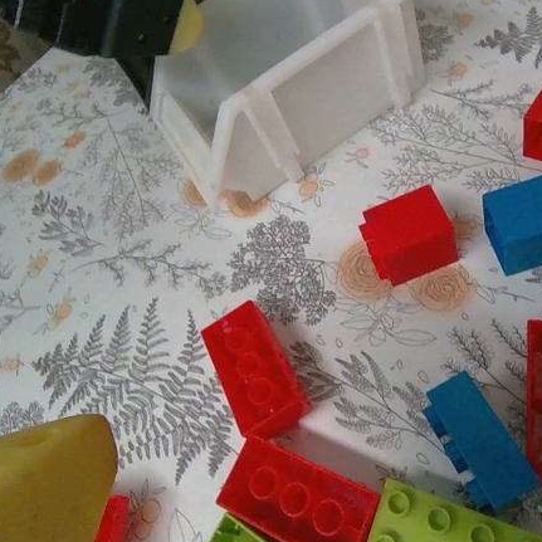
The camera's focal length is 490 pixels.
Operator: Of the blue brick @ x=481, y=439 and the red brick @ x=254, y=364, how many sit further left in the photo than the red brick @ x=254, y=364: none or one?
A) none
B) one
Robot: A)
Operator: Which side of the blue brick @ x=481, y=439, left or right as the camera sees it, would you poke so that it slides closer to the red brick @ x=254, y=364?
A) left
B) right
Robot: B)
